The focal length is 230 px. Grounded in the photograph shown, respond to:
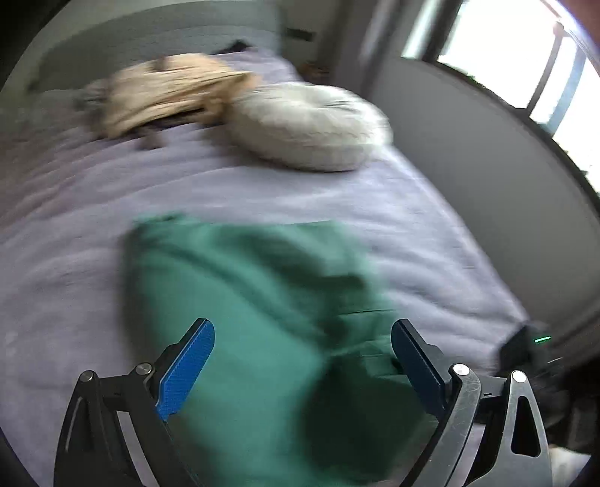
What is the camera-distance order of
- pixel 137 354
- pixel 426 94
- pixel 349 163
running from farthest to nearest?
pixel 426 94, pixel 349 163, pixel 137 354

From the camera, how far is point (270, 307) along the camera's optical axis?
0.221 meters

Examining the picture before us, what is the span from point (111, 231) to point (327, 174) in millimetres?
414

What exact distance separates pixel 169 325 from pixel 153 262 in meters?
0.076

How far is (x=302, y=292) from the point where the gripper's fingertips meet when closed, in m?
0.107

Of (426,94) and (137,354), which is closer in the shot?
(137,354)

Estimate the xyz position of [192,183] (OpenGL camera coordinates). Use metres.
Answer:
(-0.193, 0.123, -0.359)

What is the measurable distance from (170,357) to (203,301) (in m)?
0.126

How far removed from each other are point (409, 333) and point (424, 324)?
23.2 centimetres

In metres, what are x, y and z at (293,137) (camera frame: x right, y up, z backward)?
(-0.016, 0.216, -0.389)

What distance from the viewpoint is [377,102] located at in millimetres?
1095

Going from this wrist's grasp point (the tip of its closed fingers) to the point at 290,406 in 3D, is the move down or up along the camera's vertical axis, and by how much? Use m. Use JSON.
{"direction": "down", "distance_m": 0.099}

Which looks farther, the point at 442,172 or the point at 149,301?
the point at 442,172

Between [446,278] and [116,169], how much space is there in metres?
0.644

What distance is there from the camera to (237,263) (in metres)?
0.232

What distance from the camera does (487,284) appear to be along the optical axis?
357mm

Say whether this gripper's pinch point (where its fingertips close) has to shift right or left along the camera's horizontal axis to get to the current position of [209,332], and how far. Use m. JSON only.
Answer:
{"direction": "left", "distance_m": 0.049}

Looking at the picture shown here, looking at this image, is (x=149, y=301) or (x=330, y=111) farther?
(x=330, y=111)

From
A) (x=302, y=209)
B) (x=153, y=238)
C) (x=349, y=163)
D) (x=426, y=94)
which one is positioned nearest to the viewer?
(x=153, y=238)

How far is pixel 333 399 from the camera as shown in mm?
184

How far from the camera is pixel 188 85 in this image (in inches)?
17.21

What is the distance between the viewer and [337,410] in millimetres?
177

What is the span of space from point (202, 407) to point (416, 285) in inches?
12.35

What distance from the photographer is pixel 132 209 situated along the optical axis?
0.291 meters

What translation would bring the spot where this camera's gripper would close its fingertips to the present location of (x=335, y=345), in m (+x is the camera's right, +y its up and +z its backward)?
(0.032, -0.056, -0.084)

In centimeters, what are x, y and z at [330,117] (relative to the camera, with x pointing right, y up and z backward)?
(5.7, 27.4, -40.6)

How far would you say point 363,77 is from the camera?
107.2cm
